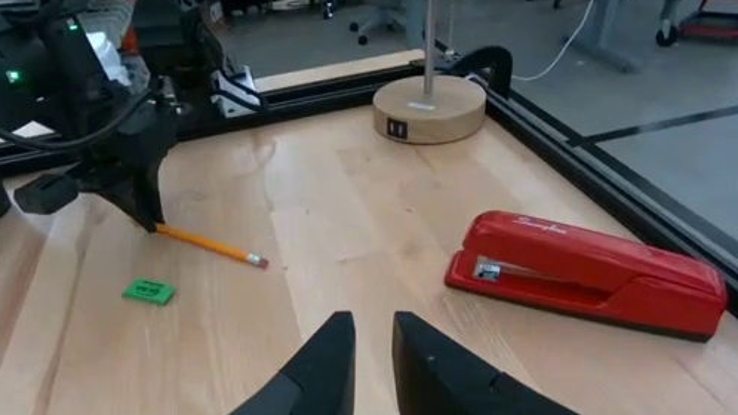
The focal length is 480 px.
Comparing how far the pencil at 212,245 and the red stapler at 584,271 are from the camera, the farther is the pencil.
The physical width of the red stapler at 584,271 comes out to 6.2 cm.
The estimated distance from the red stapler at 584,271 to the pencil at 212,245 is 31.5 cm.
